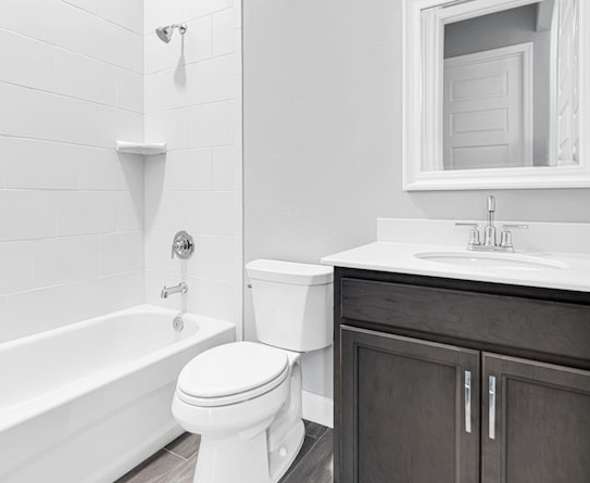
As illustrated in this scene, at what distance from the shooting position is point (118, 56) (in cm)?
228

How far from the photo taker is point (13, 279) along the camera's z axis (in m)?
1.84

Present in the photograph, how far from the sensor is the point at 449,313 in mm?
1168

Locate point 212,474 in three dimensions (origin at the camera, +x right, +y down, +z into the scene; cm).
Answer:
(-28, 78, 140)

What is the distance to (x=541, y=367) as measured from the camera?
105 centimetres

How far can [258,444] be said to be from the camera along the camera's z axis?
151 cm

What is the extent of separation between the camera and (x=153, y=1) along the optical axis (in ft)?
7.79

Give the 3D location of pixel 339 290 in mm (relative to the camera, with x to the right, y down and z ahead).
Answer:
(138, 153, 1333)

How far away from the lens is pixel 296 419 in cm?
180

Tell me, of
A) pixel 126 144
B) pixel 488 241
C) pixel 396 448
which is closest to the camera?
pixel 396 448

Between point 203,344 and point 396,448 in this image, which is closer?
point 396,448

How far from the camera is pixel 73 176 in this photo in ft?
6.80

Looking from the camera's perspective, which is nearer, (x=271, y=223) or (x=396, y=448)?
(x=396, y=448)

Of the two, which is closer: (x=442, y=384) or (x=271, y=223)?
(x=442, y=384)

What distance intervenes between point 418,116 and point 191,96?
122 centimetres

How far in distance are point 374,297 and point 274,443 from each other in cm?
82

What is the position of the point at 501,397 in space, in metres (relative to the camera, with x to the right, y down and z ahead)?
(0.53, 0.40, 1.10)

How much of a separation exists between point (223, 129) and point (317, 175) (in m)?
0.60

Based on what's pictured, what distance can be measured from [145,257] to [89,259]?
0.37 metres

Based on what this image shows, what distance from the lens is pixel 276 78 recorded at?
6.60ft

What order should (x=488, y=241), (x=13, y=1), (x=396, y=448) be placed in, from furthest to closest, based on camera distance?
(x=13, y=1)
(x=488, y=241)
(x=396, y=448)

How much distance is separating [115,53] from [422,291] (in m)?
2.04

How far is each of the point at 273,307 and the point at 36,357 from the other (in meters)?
1.10
